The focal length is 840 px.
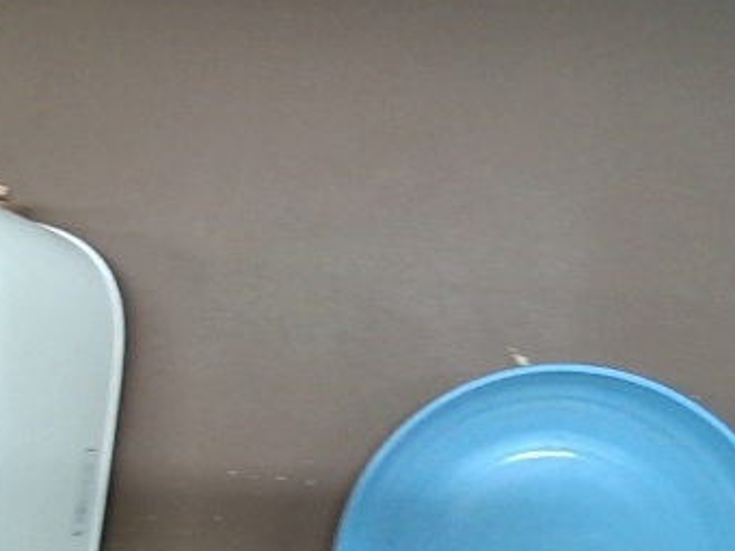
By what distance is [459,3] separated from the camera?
414 mm

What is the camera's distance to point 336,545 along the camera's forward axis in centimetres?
36.2

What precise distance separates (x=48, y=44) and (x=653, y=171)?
297 mm

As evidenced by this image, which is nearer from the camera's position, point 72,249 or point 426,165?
point 72,249

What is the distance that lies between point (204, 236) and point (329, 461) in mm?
123

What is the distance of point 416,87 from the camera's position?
409mm

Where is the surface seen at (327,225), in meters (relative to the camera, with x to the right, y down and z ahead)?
(-0.020, -0.023, 0.401)

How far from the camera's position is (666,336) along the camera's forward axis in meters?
0.398

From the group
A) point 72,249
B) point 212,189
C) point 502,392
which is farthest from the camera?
point 212,189

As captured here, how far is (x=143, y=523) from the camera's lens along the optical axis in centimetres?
38.4

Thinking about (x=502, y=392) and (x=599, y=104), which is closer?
(x=502, y=392)

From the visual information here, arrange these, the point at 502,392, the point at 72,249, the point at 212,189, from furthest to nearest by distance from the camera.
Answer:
the point at 212,189
the point at 502,392
the point at 72,249

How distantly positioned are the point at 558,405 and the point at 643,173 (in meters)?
0.115

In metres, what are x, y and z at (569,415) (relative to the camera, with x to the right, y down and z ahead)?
(0.089, 0.063, 0.382)

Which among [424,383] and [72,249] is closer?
[72,249]

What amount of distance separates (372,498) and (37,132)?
24.0cm

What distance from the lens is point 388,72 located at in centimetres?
41.0

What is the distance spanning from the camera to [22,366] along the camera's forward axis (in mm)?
270

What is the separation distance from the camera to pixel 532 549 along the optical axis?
380 mm

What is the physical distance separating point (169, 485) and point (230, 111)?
182 mm

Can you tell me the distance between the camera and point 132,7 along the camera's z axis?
412 mm

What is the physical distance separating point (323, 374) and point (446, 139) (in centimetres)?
12.5

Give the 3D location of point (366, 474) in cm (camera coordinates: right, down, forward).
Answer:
(-0.1, 8.7, 36.3)
